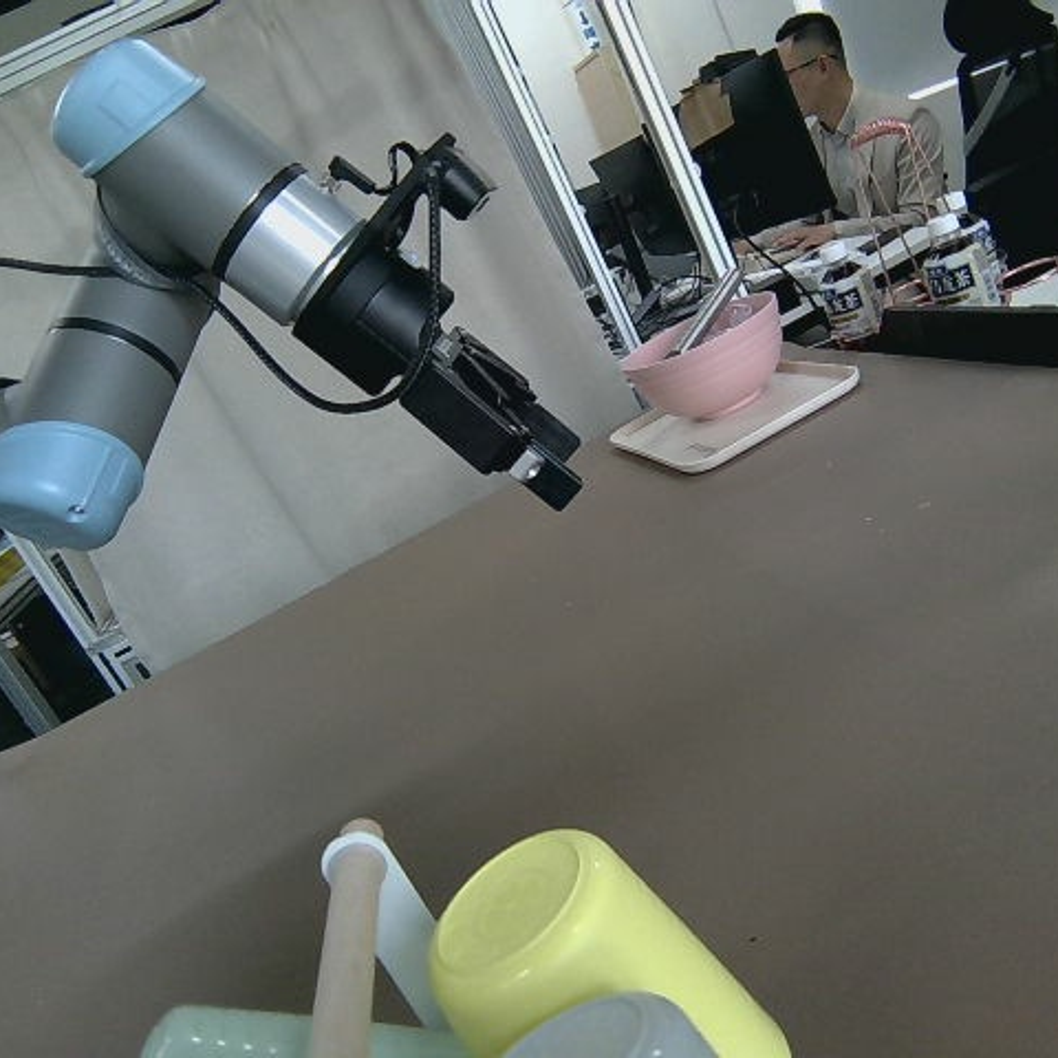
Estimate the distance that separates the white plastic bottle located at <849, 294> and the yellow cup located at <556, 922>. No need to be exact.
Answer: 43 inches.
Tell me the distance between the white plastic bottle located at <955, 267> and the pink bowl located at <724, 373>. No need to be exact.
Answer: 10 inches.
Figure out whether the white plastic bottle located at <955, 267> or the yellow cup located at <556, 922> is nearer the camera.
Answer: The yellow cup.
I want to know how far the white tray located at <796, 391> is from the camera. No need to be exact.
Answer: 45 inches.
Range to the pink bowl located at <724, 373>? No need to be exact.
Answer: 45 inches.
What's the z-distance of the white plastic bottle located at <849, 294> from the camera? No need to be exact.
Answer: 48 inches.
